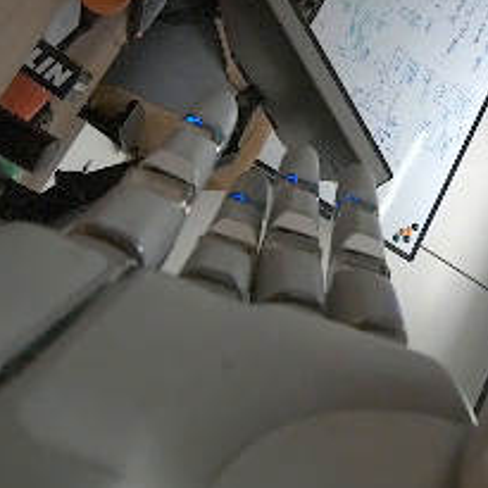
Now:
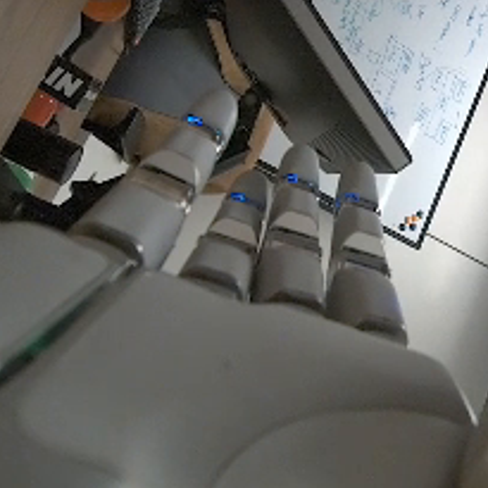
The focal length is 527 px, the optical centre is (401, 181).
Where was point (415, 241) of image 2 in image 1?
[408, 253]
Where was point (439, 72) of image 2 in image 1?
[443, 87]
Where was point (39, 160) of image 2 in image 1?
[17, 150]
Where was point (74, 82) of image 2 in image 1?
[64, 73]
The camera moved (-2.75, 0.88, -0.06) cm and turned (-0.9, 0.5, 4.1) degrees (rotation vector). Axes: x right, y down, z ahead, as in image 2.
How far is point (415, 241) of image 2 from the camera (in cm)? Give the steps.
Same point in image 1: (408, 253)
Lens distortion: small, but non-square pixels can throw off triangulation
Depth ≈ 214.8 cm
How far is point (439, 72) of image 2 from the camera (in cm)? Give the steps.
Same point in image 1: (443, 87)
Lens distortion: small, but non-square pixels can throw off triangulation
Depth ≈ 221.1 cm
